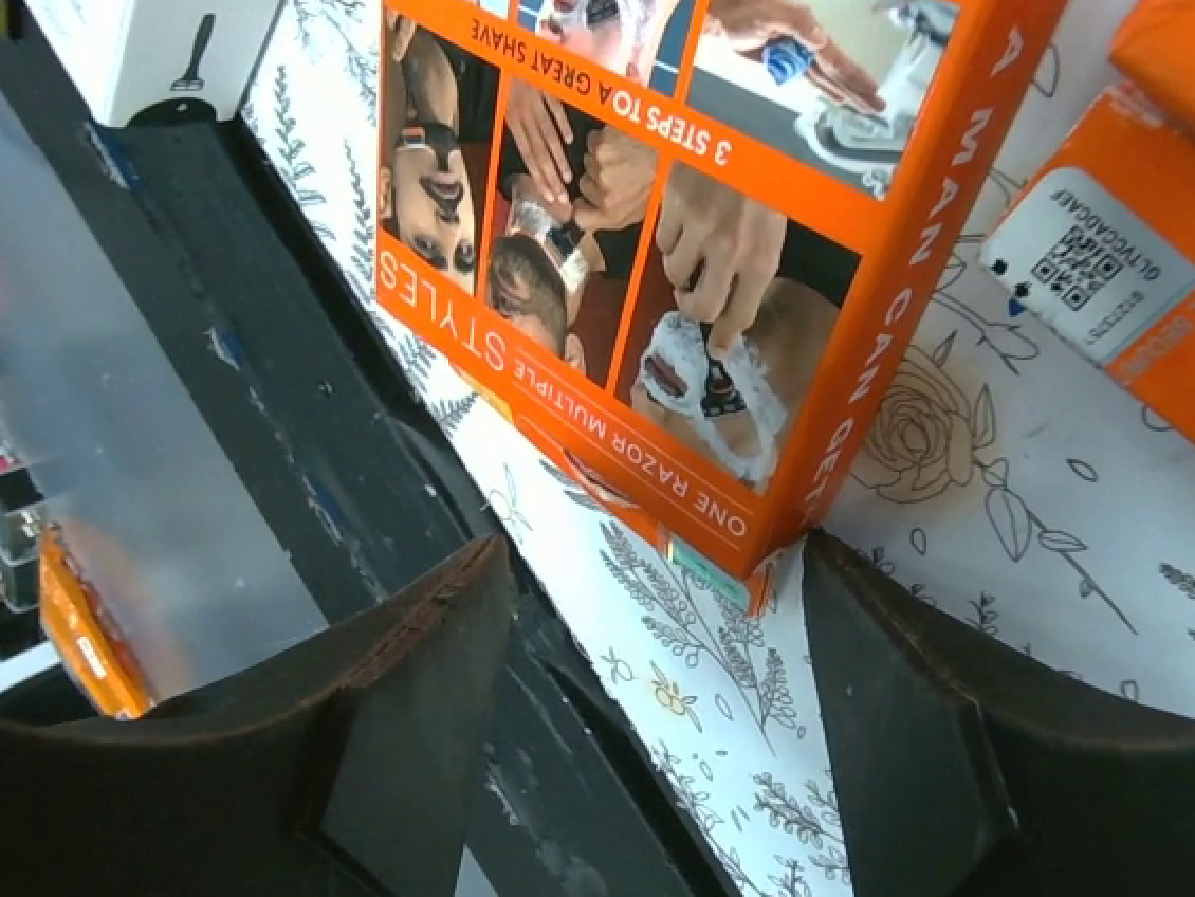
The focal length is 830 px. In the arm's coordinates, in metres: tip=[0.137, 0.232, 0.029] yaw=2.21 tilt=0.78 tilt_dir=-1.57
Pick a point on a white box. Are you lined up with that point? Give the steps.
White box: pixel (153, 15)
Spot straight below the gripper: (657, 554)
Offset right in the picture ≈ -0.130 m
Offset up in the picture ≈ 0.089 m
Picture right, in the arm's axes = (cos(yaw), sin(yaw)) = (cos(2.21), sin(2.21)) = (-0.597, 0.803)
Picture up, in the arm's axes = (-sin(yaw), cos(yaw)) = (-0.803, -0.597)
Move = offset right × picture right + offset up × picture up = -0.130 × (-0.597, 0.803) + 0.089 × (-0.803, -0.597) = (0.006, -0.158) m
New position = tip + move = (0.137, 0.232) + (0.006, -0.158) = (0.143, 0.074) m
Distance to move = √(0.006² + (-0.158)²) = 0.158 m
Lined up (within 0.02 m)? 0.158 ≥ 0.02, so no
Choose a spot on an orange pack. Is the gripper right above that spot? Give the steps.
Orange pack: pixel (679, 174)
Spot straight below the gripper: (657, 554)
Offset right in the picture ≈ 0.011 m
Offset up in the picture ≈ 0.067 m
Picture right, in the arm's axes = (cos(yaw), sin(yaw)) = (cos(2.21), sin(2.21)) = (-0.597, 0.803)
Picture up, in the arm's axes = (-sin(yaw), cos(yaw)) = (-0.803, -0.597)
Move = offset right × picture right + offset up × picture up = 0.011 × (-0.597, 0.803) + 0.067 × (-0.803, -0.597) = (-0.060, -0.031) m
New position = tip + move = (0.137, 0.232) + (-0.060, -0.031) = (0.077, 0.201) m
Distance to move = √((-0.060)² + (-0.031)²) = 0.068 m
Lined up (within 0.02 m)? 0.068 ≥ 0.02, so no
